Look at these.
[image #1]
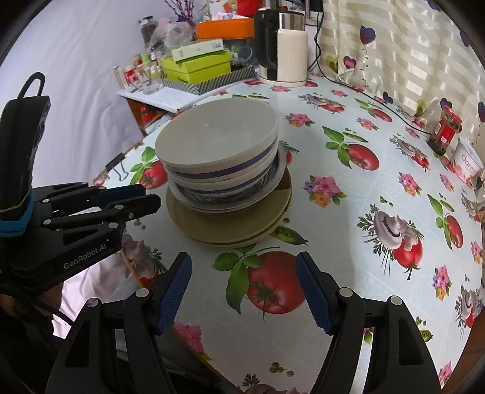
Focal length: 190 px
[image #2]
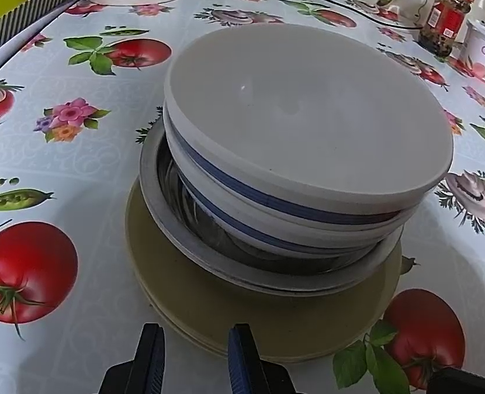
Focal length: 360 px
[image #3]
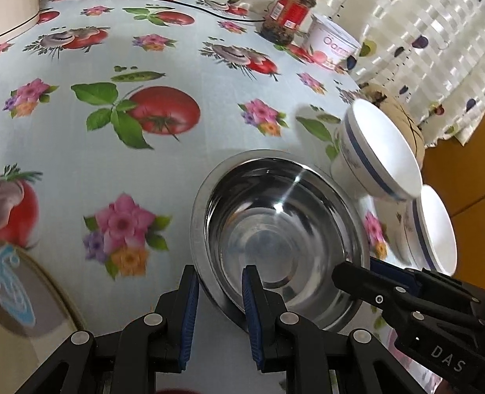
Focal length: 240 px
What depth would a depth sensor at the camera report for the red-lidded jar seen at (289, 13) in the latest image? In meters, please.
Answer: 0.325
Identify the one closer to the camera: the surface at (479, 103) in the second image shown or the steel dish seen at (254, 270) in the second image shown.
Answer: steel dish seen at (254, 270) in the second image shown
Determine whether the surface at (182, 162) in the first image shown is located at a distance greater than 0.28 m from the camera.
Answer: no
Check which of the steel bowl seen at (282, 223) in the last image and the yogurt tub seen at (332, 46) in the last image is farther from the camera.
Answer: yogurt tub
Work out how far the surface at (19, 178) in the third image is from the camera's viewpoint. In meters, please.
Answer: 0.119
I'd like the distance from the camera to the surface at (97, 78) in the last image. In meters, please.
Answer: 0.187
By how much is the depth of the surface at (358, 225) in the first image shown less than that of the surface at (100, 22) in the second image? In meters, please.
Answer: 0.182
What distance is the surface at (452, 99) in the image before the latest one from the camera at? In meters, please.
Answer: 0.416
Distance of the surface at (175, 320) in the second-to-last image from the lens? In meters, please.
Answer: 0.144
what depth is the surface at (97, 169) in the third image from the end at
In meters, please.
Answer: 0.884
